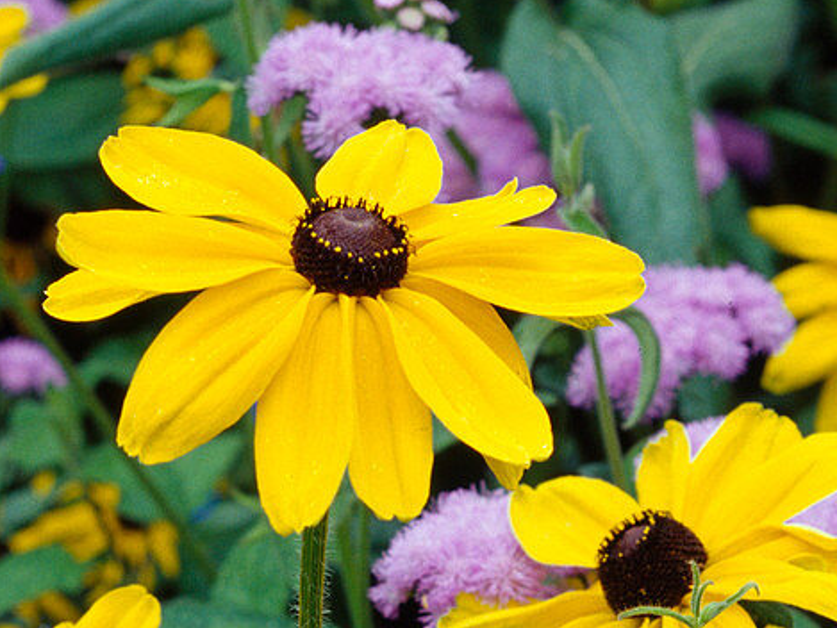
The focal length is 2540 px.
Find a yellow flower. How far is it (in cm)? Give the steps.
Position in the image: (329, 307)
Edge pixels: (63, 279), (629, 302)
Size in pixels = √((629 − 63)² + (302 − 279)²) = 566 px
True size ≈ 8.1 cm
Distance from the camera = focal length × true size / size in pixels = 2540 × 8.1 / 566 = 36.3 cm
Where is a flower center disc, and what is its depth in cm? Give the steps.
Position in the image: (348, 248)
Edge pixels: (291, 234), (406, 263)
Size in pixels = √((406 − 291)² + (263 − 234)²) = 119 px
True size ≈ 1.7 cm
Distance from the camera = focal length × true size / size in pixels = 2540 × 1.7 / 119 = 36.3 cm
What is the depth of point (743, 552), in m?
0.401
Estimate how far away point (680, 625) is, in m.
0.388
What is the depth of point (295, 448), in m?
0.352
